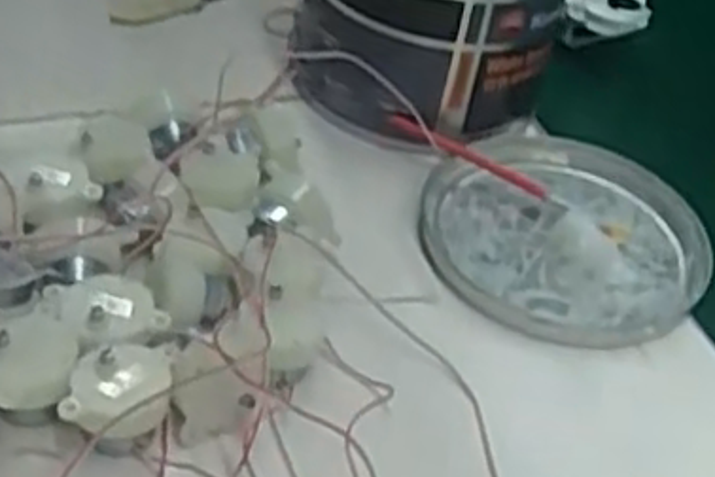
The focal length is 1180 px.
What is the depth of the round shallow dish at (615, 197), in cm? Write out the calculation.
Endpoints: (420, 243), (711, 243)
Actual size: about 13.2 cm
Size in pixels = 711 - 420 = 291 px
Distance = focal length * actual size / size in pixels = 1180 * 13.2 / 291 = 53.5 cm
